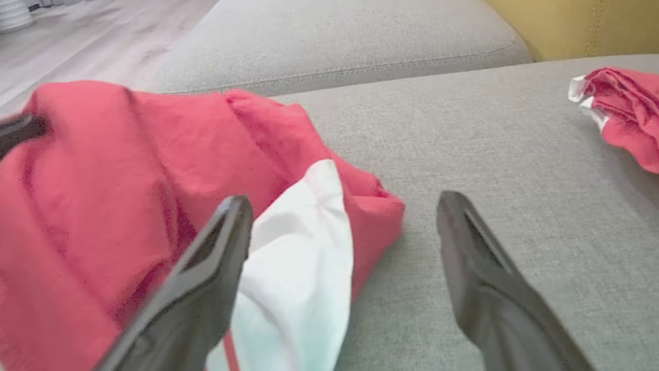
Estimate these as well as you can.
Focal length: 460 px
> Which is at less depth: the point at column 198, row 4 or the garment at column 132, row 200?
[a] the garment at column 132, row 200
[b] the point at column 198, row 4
[a]
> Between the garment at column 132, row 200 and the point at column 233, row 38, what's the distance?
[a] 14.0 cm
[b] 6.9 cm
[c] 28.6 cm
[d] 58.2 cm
[d]
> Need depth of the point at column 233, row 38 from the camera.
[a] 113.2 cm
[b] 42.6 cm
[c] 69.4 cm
[c]
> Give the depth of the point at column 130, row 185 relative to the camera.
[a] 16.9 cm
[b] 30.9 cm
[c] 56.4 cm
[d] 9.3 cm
[a]
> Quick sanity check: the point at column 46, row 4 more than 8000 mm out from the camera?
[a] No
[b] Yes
[a]
